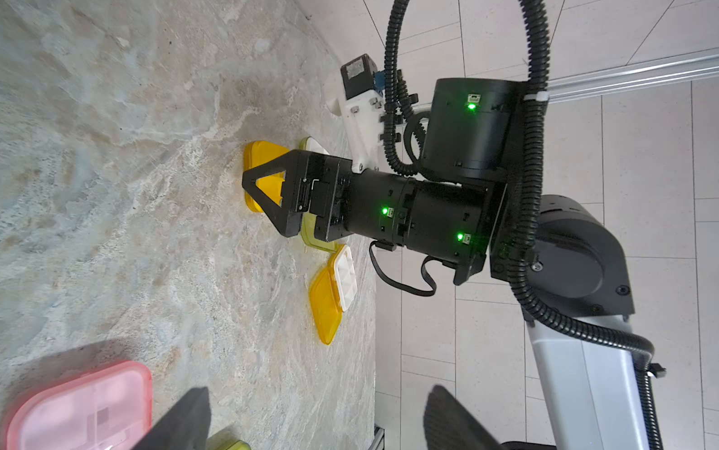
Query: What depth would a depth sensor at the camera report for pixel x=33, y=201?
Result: 0.138 metres
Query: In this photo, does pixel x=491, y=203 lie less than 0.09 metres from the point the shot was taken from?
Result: Nope
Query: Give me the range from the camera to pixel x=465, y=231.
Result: 0.209 metres
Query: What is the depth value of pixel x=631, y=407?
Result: 0.250 metres
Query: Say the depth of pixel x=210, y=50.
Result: 0.254 metres
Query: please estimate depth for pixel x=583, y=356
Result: 0.252 metres
